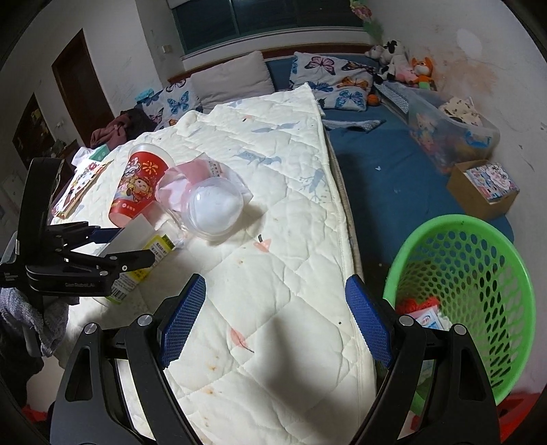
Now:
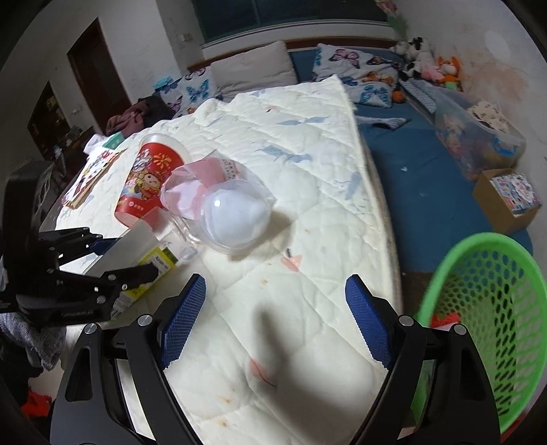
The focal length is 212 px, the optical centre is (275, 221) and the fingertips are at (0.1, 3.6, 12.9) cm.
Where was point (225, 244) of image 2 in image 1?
[205, 231]
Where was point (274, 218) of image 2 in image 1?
[248, 211]
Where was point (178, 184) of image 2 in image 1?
[170, 182]
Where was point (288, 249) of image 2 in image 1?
[259, 235]
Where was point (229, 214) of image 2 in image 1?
[208, 207]
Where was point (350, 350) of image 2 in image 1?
[316, 314]
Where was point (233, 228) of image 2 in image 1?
[212, 218]
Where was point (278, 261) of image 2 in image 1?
[251, 245]
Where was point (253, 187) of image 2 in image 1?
[232, 185]
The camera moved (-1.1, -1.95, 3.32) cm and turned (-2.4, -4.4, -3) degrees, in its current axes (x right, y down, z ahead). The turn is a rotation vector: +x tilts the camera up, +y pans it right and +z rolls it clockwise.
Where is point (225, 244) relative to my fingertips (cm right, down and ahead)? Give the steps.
In image 1: (205, 231)
Lens distortion: small
Without the rotation = (205, 231) rotated by (2.4, 4.4, 3) degrees = (222, 219)
Disparity in y = 219 − 244 = -25 px
Pixels from centre = 219 − 221 = -2 px
Depth = (focal length × move down − pixels from centre × move ahead) ÷ disparity = (212 × (-1.95) − (-2) × 3.32) ÷ (-25) = (-413.4 − (-6.64)) ÷ (-25) = -406.76 ÷ (-25) = 16.3 cm
Right of the camera = (x − centre x) × depth ÷ focal length = (225 − 275) × 16.3 ÷ 212 = -3.8 cm
Down from the camera = (y − centre y) × depth ÷ focal length = (244 − 221) × 16.3 ÷ 212 = 1.8 cm
From the fingertips = (right, down, depth) − fingertips = (-3.8, 1.8, 16.3) − (0.1, 3.6, 12.9) = (-3.9, -1.8, 3.4) cm
If I closed now, would that point be between the fingertips? no
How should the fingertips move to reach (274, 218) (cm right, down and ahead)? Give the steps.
In image 1: (248, 211)
Lens distortion: small
Without the rotation = (248, 211) rotated by (2.4, 4.4, 3) degrees = (265, 201)
Disparity in y = 201 − 218 = -17 px
Pixels from centre = 201 − 221 = -20 px
Depth = (focal length × move down − pixels from centre × move ahead) ÷ disparity = (212 × (-1.95) − (-20) × 3.32) ÷ (-17) = (-413.4 − (-66.4)) ÷ (-17) = -347 ÷ (-17) = 20.4 cm
Right of the camera = (x − centre x) × depth ÷ focal length = (274 − 275) × 20.4 ÷ 212 = -0.1 cm
Down from the camera = (y − centre y) × depth ÷ focal length = (218 − 221) × 20.4 ÷ 212 = -0.3 cm
From the fingertips = (right, down, depth) − fingertips = (-0.1, -0.3, 20.4) − (0.1, 3.6, 12.9) = (-0.2, -3.9, 7.5) cm
If I closed now, would that point be between the fingertips? no
